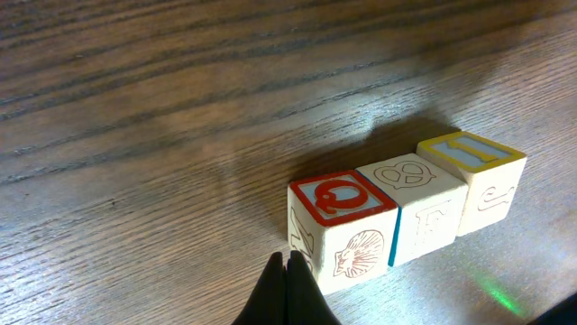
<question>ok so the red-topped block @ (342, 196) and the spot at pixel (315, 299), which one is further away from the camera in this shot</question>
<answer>the red-topped block @ (342, 196)</answer>
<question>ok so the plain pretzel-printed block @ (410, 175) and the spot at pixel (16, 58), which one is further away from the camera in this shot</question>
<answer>the plain pretzel-printed block @ (410, 175)</answer>
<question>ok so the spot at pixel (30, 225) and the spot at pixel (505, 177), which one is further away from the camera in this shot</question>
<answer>the spot at pixel (505, 177)</answer>
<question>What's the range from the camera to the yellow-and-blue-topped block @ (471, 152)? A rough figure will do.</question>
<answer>12 cm</answer>
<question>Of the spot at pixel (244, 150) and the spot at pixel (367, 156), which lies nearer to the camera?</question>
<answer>the spot at pixel (244, 150)</answer>
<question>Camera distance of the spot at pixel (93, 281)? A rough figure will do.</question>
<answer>10 cm</answer>
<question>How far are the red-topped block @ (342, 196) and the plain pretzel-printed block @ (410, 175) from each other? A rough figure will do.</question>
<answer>3 cm</answer>
